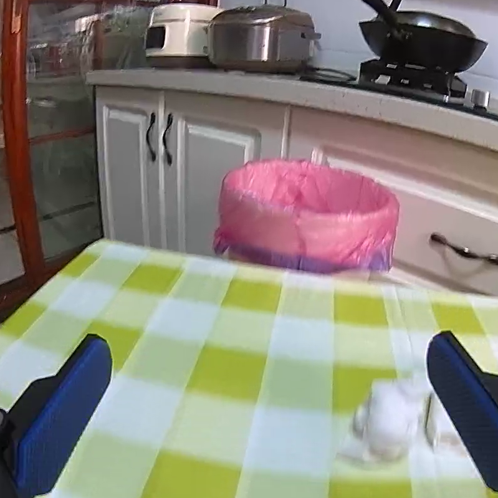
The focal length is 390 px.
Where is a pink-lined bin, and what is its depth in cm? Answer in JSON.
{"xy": [309, 216], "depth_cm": 42.6}
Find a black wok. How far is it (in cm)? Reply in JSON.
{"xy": [421, 45], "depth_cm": 66.7}
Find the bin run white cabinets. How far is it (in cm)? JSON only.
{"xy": [490, 219], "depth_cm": 52.1}
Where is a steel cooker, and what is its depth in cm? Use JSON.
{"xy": [262, 38], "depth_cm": 95.4}
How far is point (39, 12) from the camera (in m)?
0.958
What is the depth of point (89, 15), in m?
1.123
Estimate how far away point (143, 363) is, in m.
0.290
